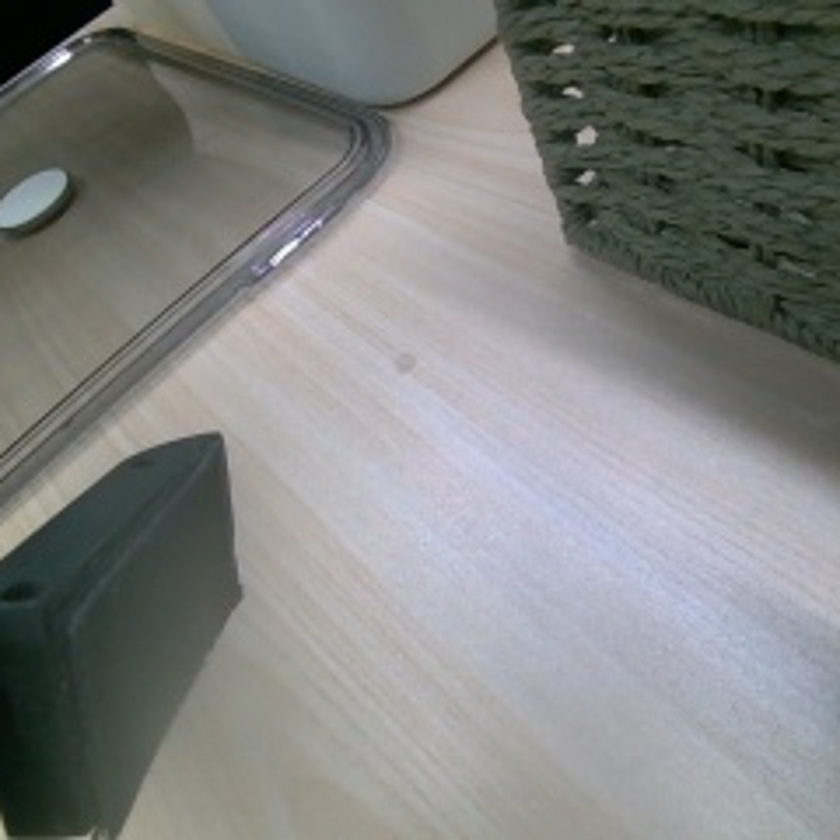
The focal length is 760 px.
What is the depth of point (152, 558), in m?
0.075
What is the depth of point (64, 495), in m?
0.210
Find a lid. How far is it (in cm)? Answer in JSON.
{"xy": [36, 253], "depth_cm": 29.9}
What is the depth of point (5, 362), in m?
0.260
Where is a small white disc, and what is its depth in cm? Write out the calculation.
Location: (36, 201)
Endpoints: (6, 229), (63, 172)
Size in pixels = sqrt((63 - 6)^2 + (229 - 172)^2) = 81 px
Real size: about 3.4 cm
Distance = focal length * real size / size in pixels = 760 * 3.4 / 81 = 31.9 cm
